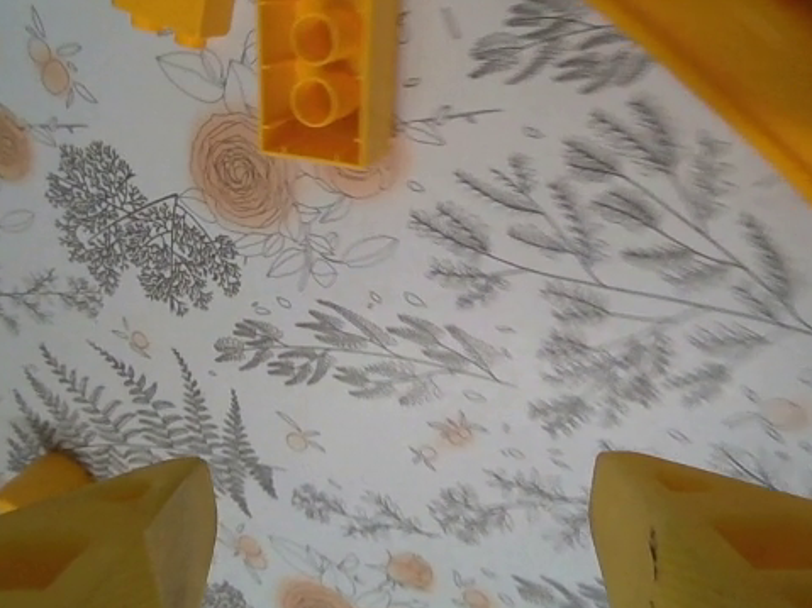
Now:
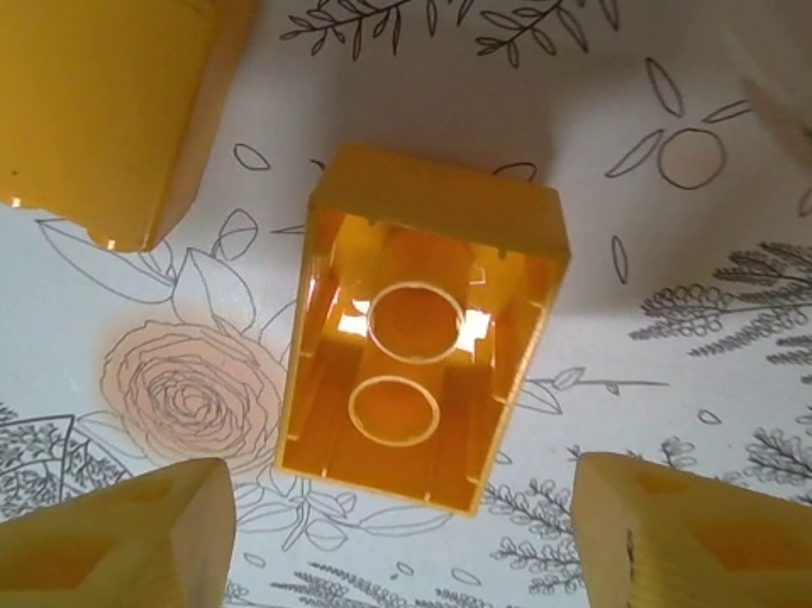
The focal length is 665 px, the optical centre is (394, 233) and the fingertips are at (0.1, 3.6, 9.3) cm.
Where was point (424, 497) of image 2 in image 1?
[334, 157]
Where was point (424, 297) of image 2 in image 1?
[318, 23]
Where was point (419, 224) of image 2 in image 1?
out of view
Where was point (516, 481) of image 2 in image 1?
[428, 206]
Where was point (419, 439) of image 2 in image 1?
[328, 120]
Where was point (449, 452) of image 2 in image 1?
[345, 126]
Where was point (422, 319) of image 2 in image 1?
[319, 36]
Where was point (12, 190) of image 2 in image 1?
[140, 15]
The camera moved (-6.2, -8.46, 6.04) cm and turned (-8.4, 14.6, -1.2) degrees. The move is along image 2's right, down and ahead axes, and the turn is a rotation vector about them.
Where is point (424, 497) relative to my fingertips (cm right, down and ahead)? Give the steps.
In image 1: (334, 157)
Lens distortion: small
With the camera's turn undone = (334, 157) rotated by (8.4, -14.6, 1.2) degrees = (153, 44)
Disparity in y = 44 − 497 = -453 px
Pixels from centre = 44 − 233 = -189 px
Depth = (focal length × move down − pixels from centre × move ahead) / disparity = (665 × (-8.46) − (-189) × 6.04) / (-453) = (-5625.9 − (-1141.56)) / (-453) = -4484.34 / (-453) = 9.9 cm
Right of the camera = (x − centre x) × depth / focal length = (424 − 394) × 9.9 / 665 = 0.4 cm
Down from the camera = (y − centre y) × depth / focal length = (497 − 233) × 9.9 / 665 = 3.9 cm
From the fingertips = (right, down, depth) − fingertips = (0.4, 3.9, 9.9) − (0.1, 3.6, 9.3) = (0.3, 0.3, 0.6) cm
Would closing now pinch that exact spot? yes
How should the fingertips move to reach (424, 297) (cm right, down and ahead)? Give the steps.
In image 1: (318, 23)
Lens distortion: small
With the camera's turn undone = (318, 23) rotated by (8.4, -14.6, 1.2) degrees = (132, -113)
Disparity in y = -113 − 297 = -410 px
Pixels from centre = -113 − 233 = -346 px
Depth = (focal length × move down − pixels from centre × move ahead) / disparity = (665 × (-8.46) − (-346) × 6.04) / (-410) = (-5625.9 − (-2089.84)) / (-410) = -3536.06 / (-410) = 8.6 cm
Right of the camera = (x − centre x) × depth / focal length = (424 − 394) × 8.6 / 665 = 0.4 cm
Down from the camera = (y − centre y) × depth / focal length = (297 − 233) × 8.6 / 665 = 0.8 cm
From the fingertips = (right, down, depth) − fingertips = (0.4, 0.8, 8.6) − (0.1, 3.6, 9.3) = (0.3, -2.8, -0.7) cm
Would closing now pinch that exact spot? no
